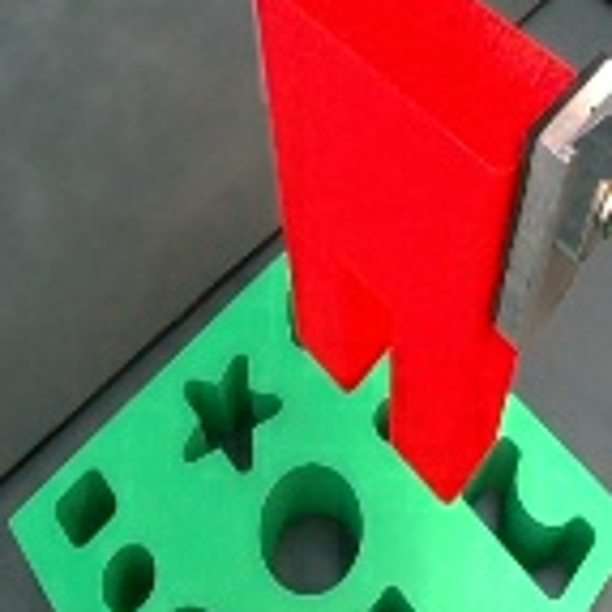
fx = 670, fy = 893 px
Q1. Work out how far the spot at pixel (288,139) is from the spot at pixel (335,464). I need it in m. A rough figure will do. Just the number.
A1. 0.21

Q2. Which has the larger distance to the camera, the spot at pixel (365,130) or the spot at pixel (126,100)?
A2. spot at pixel (126,100)

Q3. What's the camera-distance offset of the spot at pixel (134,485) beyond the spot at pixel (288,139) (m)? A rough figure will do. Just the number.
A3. 0.20

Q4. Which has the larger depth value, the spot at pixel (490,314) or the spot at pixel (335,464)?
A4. spot at pixel (335,464)

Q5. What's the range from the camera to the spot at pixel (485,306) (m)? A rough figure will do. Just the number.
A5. 0.14

